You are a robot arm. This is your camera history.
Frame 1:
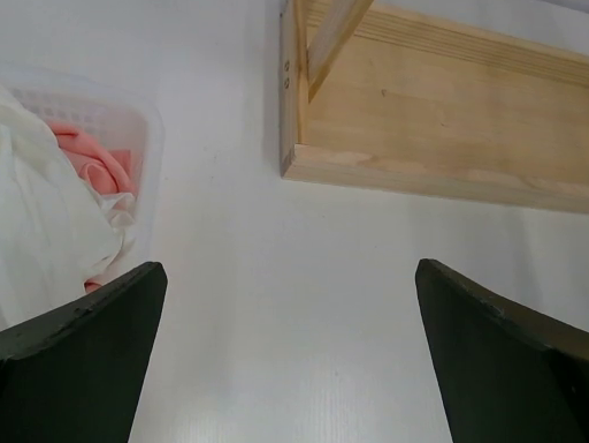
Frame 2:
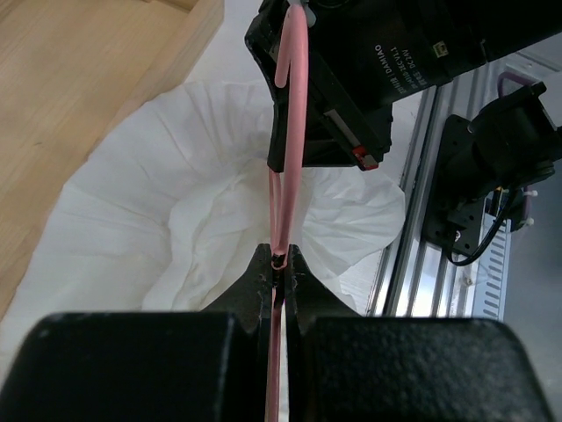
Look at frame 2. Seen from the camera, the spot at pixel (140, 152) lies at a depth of 336 mm.
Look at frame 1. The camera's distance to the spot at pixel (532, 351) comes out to 78 mm.
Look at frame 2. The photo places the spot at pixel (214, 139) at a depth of 393 mm.
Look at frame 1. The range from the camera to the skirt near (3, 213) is 285 mm.
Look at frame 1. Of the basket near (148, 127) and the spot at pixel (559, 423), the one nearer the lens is the spot at pixel (559, 423).
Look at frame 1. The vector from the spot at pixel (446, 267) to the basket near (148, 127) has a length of 299 mm.
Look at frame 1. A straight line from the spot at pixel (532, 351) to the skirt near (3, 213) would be 309 mm long.
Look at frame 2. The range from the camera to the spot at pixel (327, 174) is 353 mm.
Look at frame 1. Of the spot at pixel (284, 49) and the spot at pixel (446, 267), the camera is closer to the spot at pixel (446, 267).
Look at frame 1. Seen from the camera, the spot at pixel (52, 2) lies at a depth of 478 mm.
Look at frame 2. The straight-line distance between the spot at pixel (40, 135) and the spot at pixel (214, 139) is 183 mm.
